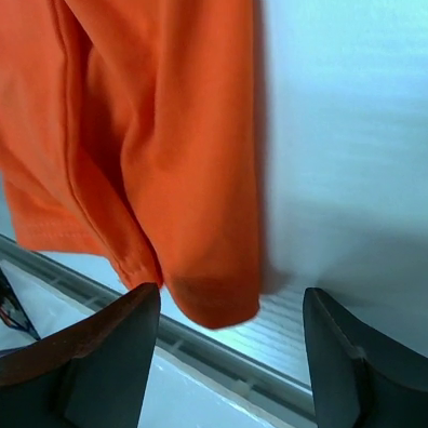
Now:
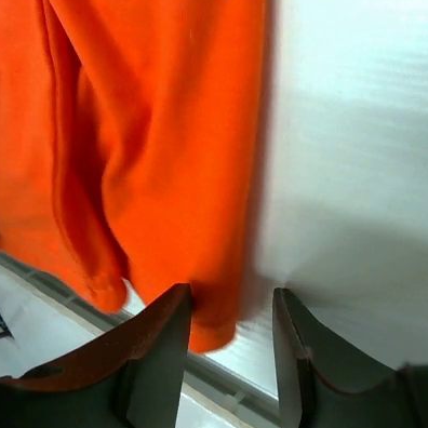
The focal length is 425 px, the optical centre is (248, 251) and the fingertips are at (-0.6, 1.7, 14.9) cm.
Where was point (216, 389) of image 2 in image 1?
[226, 375]
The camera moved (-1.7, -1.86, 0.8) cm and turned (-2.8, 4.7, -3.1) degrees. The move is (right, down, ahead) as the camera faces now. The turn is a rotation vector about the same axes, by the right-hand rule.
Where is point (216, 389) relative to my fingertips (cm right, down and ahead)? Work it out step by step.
Same point in image 1: (226, 375)
Lens distortion: small
Corrected for the turn = (226, 375) rotated by (2.8, -4.7, 3.1) degrees = (185, 351)
Parallax in y = 351 - 389 = -38 px
Pixels from centre = 351 - 251 = 100 px
Depth = (focal length * move down - pixels from centre * move ahead) / parallax = (425 * (-1.86) - 100 * 0.8) / (-38) = (-790.5 - 80) / (-38) = -870.5 / (-38) = 22.9 cm
Right of the camera = (x - centre x) * depth / focal length = (216 - 248) * 22.9 / 425 = -1.7 cm
Down from the camera = (y - centre y) * depth / focal length = (389 - 251) * 22.9 / 425 = 7.4 cm
Offset = (right, down, depth) - fingertips = (-1.7, 7.4, 22.9) - (-0.6, 1.7, 14.9) = (-1.1, 5.7, 8.0) cm
Between the fingers? no
